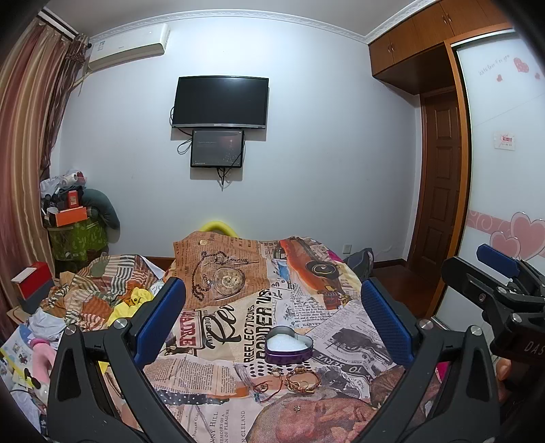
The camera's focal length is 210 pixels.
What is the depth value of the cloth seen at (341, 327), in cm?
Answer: About 45.7 centimetres.
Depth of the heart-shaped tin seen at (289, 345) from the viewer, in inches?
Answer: About 14.7 inches.
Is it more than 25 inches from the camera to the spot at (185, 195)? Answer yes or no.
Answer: Yes.
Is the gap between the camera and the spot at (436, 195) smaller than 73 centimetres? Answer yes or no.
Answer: No.
